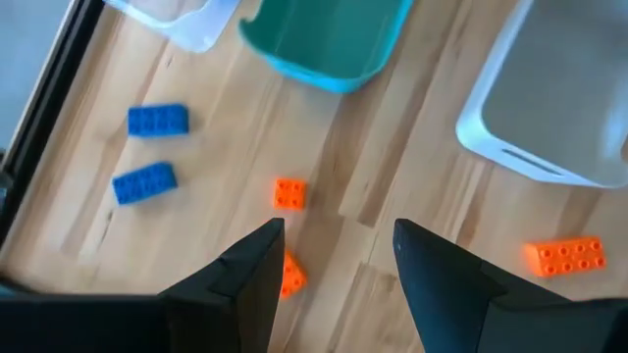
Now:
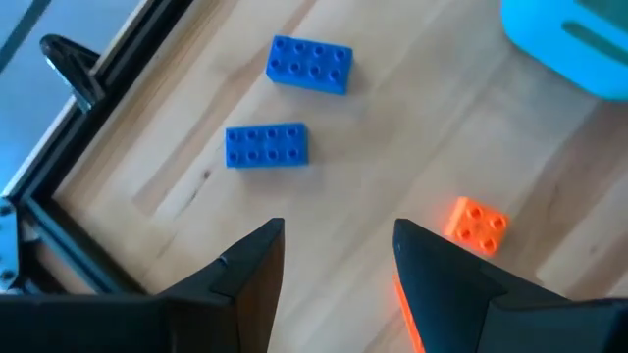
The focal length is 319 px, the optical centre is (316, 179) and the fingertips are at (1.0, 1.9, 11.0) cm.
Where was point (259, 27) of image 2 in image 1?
[119, 103]
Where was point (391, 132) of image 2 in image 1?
[225, 150]
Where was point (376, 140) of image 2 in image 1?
[217, 158]
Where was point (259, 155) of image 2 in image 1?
[138, 191]
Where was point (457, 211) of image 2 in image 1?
[274, 187]
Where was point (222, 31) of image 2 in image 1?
[94, 112]
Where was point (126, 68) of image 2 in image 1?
[27, 156]
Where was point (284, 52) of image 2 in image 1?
[137, 118]
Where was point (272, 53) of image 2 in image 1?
[129, 121]
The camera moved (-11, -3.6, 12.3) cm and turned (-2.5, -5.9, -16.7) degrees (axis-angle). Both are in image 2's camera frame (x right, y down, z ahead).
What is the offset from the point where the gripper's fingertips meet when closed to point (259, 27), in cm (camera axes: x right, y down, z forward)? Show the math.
Same point in image 1: (119, 103)
Lens distortion: small
With the camera's turn undone = (119, 103) rotated by (2.5, 5.9, 16.7) degrees = (189, 46)
Disparity in x = 189 - 259 = -70 px
Pixels from centre = 189 - 316 = -127 px
Depth = (focal length * move right - pixels from centre * move ahead) / disparity = (319 * (-11) - (-127) * 12.3) / (-70) = (-3509 - (-1562.1)) / (-70) = -1946.9 / (-70) = 27.8 cm
Right of the camera = (x - centre x) * depth / focal length = (259 - 316) * 27.8 / 319 = -5.0 cm
Down from the camera = (y - centre y) * depth / focal length = (27 - 179) * 27.8 / 319 = -13.2 cm
Offset = (right, down, depth) - fingertips = (-5.0, -13.2, 27.8) - (1.0, 1.9, 11.0) = (-6.0, -15.1, 16.8) cm
Between the fingers? no
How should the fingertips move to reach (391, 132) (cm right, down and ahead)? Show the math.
Same point in image 1: (225, 150)
Lens distortion: small
With the camera's turn undone = (225, 150) rotated by (2.5, 5.9, 16.7) degrees = (273, 117)
Disparity in x = 273 - 391 = -118 px
Pixels from centre = 273 - 316 = -43 px
Depth = (focal length * move right - pixels from centre * move ahead) / disparity = (319 * (-11) - (-43) * 12.3) / (-118) = (-3509 - (-528.9)) / (-118) = -2980.1 / (-118) = 25.3 cm
Right of the camera = (x - centre x) * depth / focal length = (391 - 316) * 25.3 / 319 = 5.9 cm
Down from the camera = (y - centre y) * depth / focal length = (132 - 179) * 25.3 / 319 = -3.7 cm
Offset = (right, down, depth) - fingertips = (5.9, -3.7, 25.3) - (1.0, 1.9, 11.0) = (4.9, -5.6, 14.3) cm
Between the fingers? no
